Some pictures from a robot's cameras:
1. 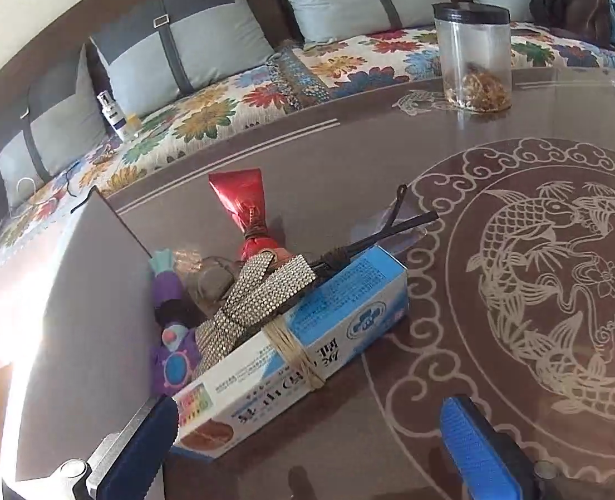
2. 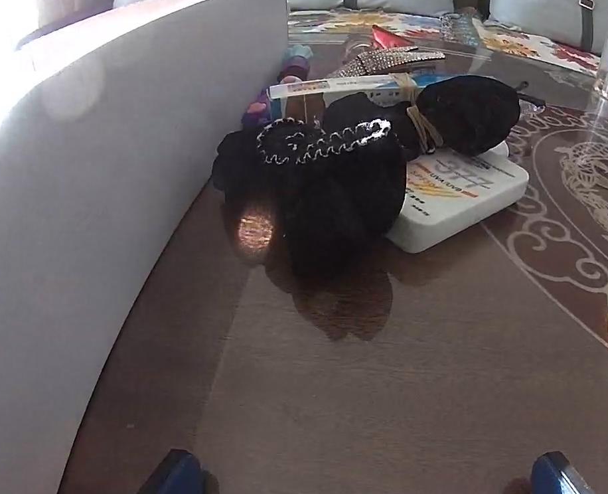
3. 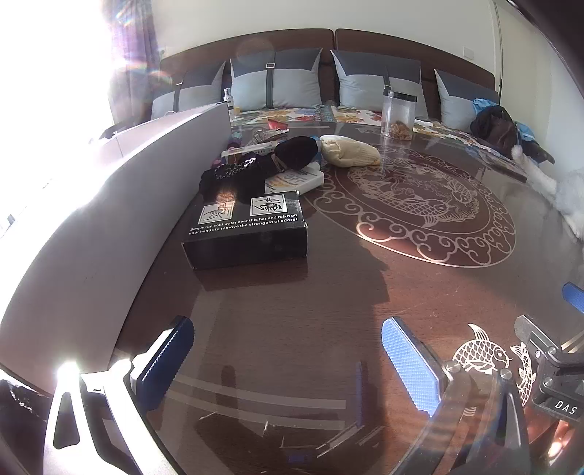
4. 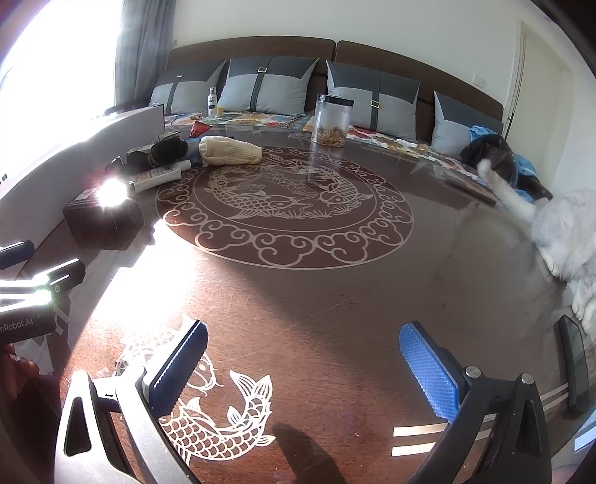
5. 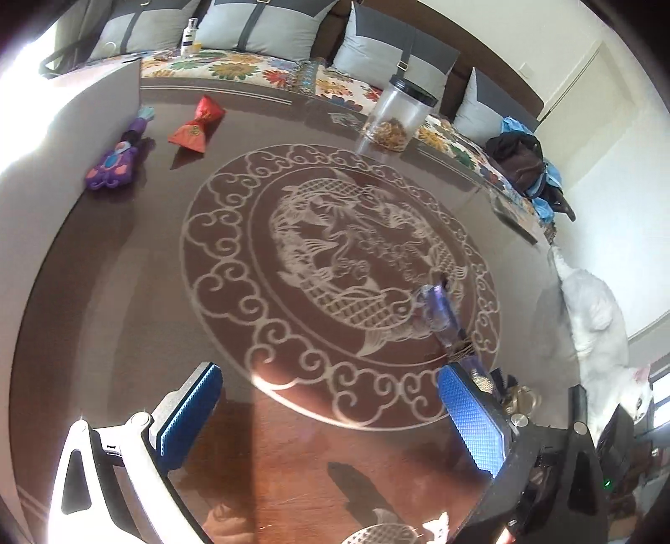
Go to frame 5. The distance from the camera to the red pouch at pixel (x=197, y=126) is 8.3 in.
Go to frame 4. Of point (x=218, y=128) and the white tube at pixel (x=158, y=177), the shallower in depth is the white tube at pixel (x=158, y=177).
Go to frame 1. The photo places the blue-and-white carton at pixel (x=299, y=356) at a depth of 5.7 in.
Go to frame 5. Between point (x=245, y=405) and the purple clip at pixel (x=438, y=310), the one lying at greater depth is the purple clip at pixel (x=438, y=310).
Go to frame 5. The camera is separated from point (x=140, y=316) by 5.5 in.
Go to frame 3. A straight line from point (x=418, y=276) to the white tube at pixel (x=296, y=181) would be 6.7 in long.
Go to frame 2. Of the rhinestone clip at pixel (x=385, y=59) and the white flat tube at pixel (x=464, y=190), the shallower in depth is the white flat tube.
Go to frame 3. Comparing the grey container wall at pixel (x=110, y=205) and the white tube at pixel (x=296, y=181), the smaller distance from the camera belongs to the grey container wall.
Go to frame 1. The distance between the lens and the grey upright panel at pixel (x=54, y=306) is 5.3 in.
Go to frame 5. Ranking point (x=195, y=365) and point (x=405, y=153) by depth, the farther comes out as point (x=405, y=153).
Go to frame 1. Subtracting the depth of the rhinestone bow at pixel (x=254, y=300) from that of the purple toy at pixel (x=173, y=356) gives 1.2 in.
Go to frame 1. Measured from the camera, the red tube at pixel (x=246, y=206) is 9.7 in away.
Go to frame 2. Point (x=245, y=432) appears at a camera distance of 4.7 in.
